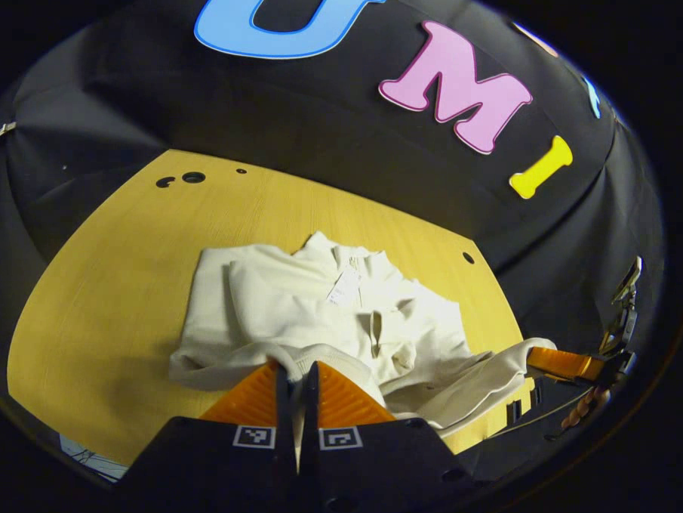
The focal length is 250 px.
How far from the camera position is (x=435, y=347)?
1.112ft

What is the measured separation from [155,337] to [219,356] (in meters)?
0.088

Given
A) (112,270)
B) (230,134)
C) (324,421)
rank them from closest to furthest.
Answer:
(324,421), (112,270), (230,134)

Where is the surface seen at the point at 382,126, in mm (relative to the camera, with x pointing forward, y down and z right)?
(415, -291, 93)

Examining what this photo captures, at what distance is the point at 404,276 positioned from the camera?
504mm

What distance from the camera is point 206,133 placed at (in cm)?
42.9

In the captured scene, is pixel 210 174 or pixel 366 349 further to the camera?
pixel 210 174

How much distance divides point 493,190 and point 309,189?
1.683ft

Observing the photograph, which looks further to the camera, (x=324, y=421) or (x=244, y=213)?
(x=244, y=213)

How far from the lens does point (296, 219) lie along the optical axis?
19.51 inches

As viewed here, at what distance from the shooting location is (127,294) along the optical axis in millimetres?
225

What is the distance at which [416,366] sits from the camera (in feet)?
1.006

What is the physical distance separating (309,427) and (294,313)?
0.795 feet

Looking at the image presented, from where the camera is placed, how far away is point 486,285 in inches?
26.35

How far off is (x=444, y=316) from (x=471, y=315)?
156 mm

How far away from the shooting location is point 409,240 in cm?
62.7

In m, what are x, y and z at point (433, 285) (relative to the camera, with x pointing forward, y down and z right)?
(0.531, 0.076, 0.216)
